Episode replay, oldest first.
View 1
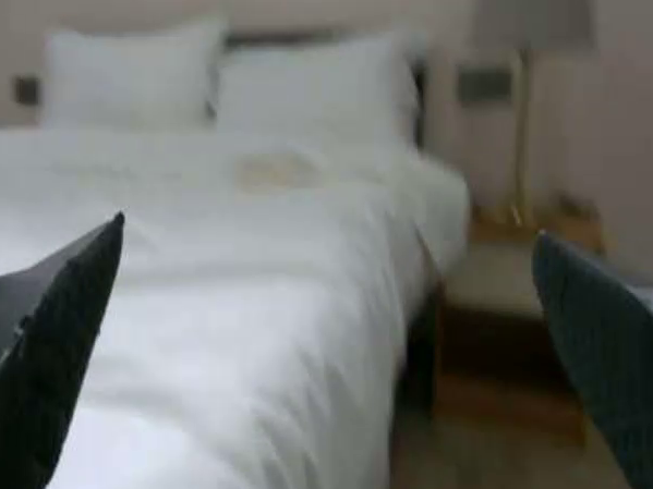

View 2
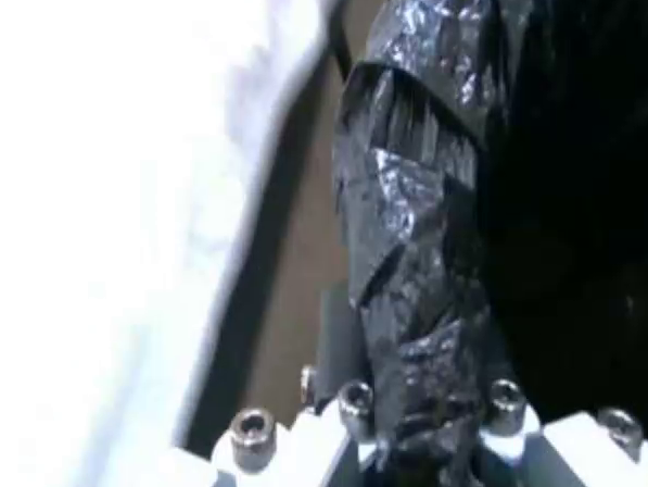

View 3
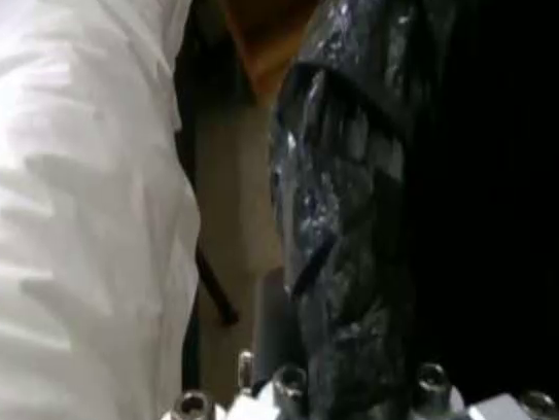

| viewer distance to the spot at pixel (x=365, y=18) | 0.12 m |
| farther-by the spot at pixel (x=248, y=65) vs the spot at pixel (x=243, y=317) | 0.48 m |
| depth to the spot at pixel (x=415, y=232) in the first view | 1.24 m |
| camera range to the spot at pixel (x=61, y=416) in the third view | 0.31 m |
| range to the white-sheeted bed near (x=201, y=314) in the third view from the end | 0.52 m |
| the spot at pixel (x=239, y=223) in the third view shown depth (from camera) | 1.19 m |
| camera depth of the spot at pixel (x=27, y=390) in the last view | 0.29 m |
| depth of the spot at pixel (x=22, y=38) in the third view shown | 0.54 m |
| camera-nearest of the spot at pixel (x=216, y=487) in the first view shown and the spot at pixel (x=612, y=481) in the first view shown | the spot at pixel (x=216, y=487) in the first view shown |
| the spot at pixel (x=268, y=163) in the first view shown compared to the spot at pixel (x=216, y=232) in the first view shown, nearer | the spot at pixel (x=216, y=232) in the first view shown |
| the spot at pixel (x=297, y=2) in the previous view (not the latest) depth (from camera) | 0.48 m |
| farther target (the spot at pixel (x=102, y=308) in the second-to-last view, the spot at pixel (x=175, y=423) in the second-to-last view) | the spot at pixel (x=175, y=423) in the second-to-last view |
